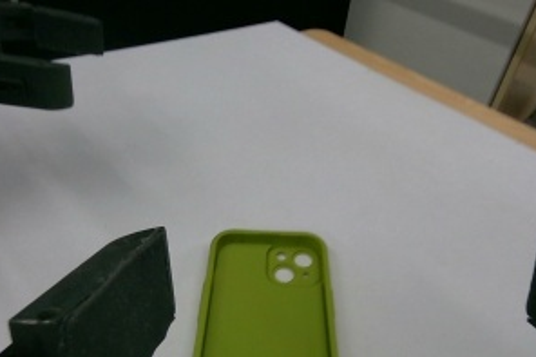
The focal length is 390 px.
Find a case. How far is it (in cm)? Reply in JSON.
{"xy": [268, 354], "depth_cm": 21.4}
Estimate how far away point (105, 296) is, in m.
0.066
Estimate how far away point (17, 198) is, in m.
0.277
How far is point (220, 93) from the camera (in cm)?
42.5
